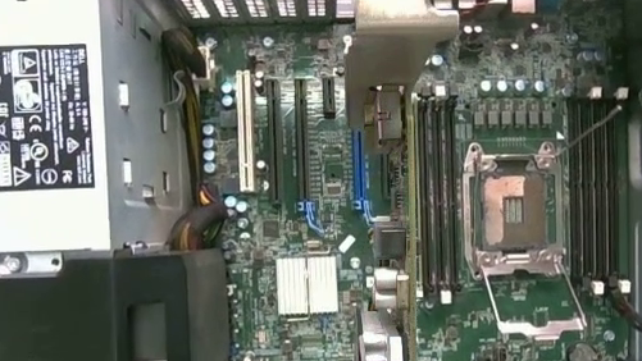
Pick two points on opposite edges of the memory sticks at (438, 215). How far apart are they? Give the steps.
True span ≈ 14.1 cm
Edges: (437, 99), (440, 290)
Apparent span = √((440 - 437)² + (290 - 99)²) = 191 px
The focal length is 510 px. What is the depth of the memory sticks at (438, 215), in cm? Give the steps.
Distance = focal length · true span / apparent span = 510 · 14.1 / 191 = 37.6 cm
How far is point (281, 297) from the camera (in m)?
0.369
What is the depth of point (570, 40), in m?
0.381
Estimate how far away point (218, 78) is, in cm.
36.9
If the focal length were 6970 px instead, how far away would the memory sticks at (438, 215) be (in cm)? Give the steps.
Distance = focal length · true span / apparent span = 6970 · 14.1 / 191 = 514.5 cm
